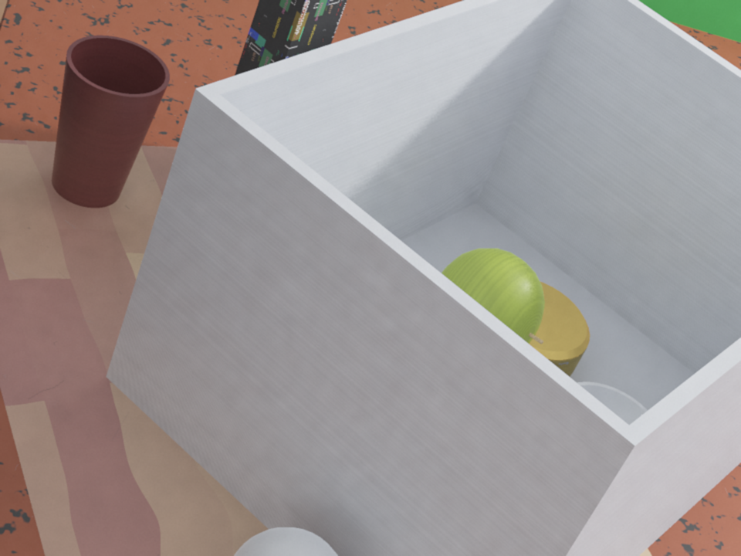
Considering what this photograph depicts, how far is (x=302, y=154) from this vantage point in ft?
3.093

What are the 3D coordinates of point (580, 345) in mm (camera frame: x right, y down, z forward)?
(146, 47, 1072)

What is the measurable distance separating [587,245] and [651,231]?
0.058m

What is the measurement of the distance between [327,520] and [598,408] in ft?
0.675

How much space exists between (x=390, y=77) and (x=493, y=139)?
8.59 inches

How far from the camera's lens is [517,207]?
120.5cm

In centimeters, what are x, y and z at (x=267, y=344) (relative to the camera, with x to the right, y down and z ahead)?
(-5.7, 3.6, 85.1)

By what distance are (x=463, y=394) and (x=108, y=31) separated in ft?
1.975

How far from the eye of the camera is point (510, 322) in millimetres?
990

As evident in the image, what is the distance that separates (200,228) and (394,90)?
0.637 feet

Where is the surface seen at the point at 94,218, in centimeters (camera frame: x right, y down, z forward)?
(-19.1, -4.1, 106.4)

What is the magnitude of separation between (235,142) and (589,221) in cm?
42.5

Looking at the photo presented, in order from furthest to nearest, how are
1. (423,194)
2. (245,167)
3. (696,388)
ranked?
1. (423,194)
2. (245,167)
3. (696,388)

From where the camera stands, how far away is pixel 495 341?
74.8cm

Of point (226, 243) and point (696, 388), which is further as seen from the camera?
point (226, 243)

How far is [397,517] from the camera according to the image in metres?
0.831

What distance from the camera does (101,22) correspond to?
49.47 inches

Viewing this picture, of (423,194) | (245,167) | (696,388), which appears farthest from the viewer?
(423,194)

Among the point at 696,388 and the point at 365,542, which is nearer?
the point at 696,388

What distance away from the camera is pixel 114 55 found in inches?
41.59

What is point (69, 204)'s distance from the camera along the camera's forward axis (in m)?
1.067

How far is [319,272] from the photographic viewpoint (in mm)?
807

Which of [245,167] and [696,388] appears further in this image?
[245,167]
